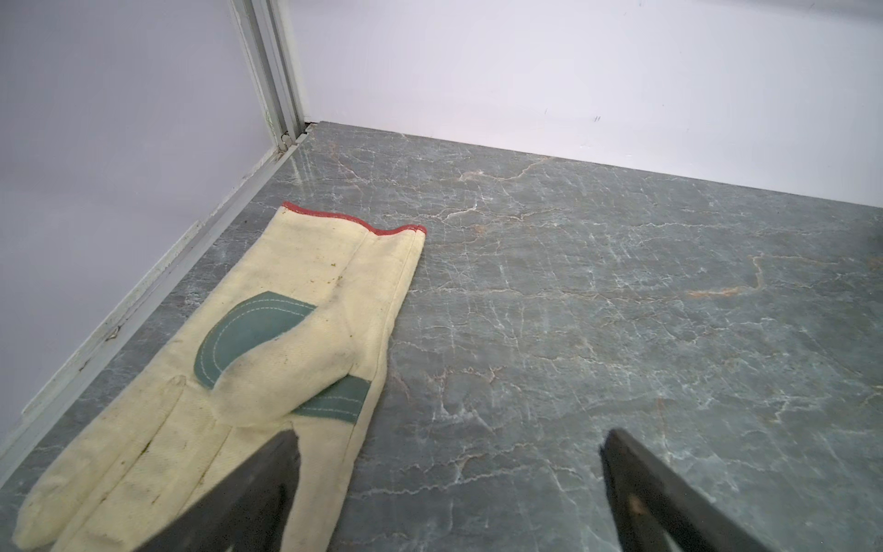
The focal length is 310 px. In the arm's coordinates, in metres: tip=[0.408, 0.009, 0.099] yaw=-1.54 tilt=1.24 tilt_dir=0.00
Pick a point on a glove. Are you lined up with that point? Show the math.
Glove: at (274, 361)
Going straight down, the gripper lands at: (431, 505)
Gap right in the picture ≈ -0.089 m
Gap up in the picture ≈ 0.056 m
Picture right, in the arm's axes = (cos(yaw), sin(yaw)) = (cos(-1.54), sin(-1.54)) = (0.031, -1.000)
Picture up, in the arm's axes = (-sin(yaw), cos(yaw)) = (1.000, 0.031)
Move = gap right × picture right + gap up × picture up = -0.089 × (0.031, -1.000) + 0.056 × (1.000, 0.031) = (0.053, 0.091) m
Goal = tip + move = (0.408, 0.009) + (0.053, 0.091) = (0.461, 0.100) m
Length of the move = √(0.053² + 0.091²) = 0.105 m
Lined up (within 0.02 m)? 0.105 ≥ 0.02, so no
